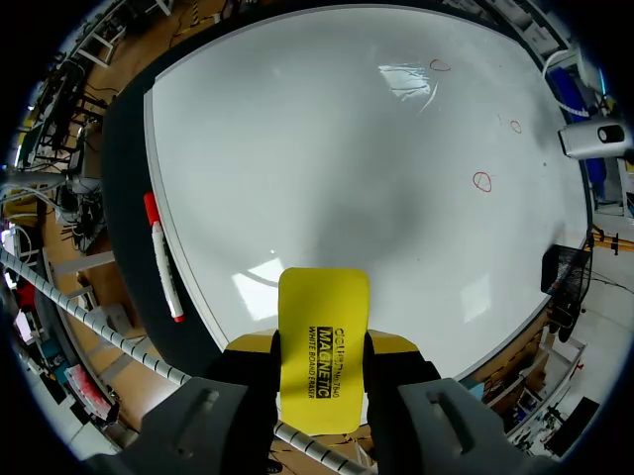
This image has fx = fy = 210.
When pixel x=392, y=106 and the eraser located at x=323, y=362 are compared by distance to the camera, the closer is the eraser located at x=323, y=362.
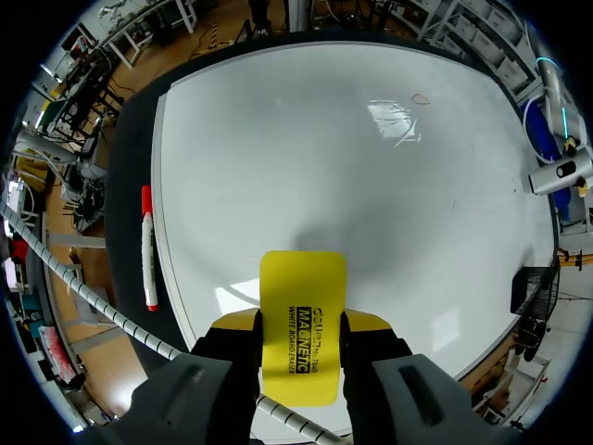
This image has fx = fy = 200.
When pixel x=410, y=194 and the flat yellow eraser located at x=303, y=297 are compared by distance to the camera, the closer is the flat yellow eraser located at x=303, y=297.
